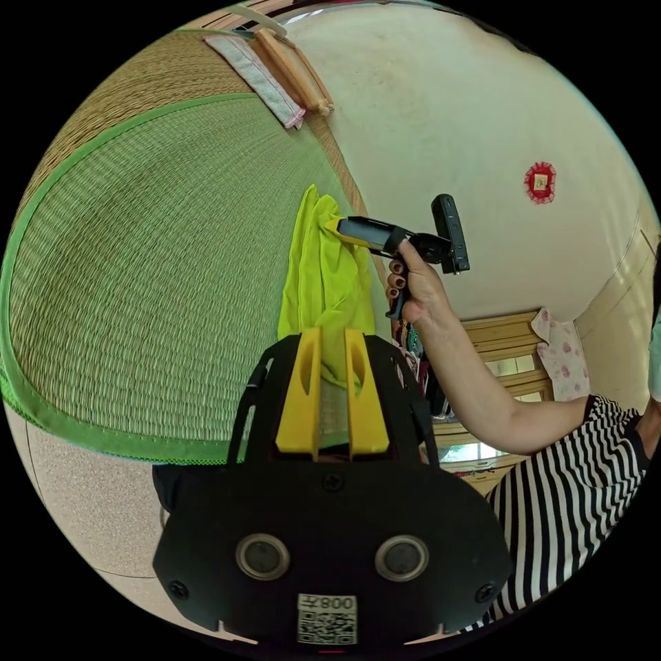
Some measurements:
the surface at (197,261)/the surface at (473,237) closer to camera ... surface at (197,261)
the surface at (193,327)/the surface at (418,191) closer to camera ... surface at (193,327)
the surface at (389,334)/the surface at (202,225) closer to camera ... surface at (202,225)
true distance the surface at (389,334) to the surface at (197,261) (millimeters) ... 1071
the surface at (418,204) / the surface at (418,191) distance (millimeters) ... 87
camera-to-surface at (418,204) distance (millimeters) ... 885
